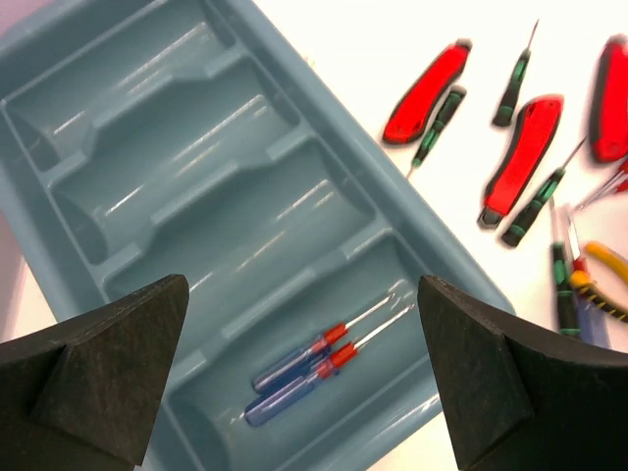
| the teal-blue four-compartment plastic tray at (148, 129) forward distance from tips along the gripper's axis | 0.254 m |
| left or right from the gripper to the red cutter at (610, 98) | right |
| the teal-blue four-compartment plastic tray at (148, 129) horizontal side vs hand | left |
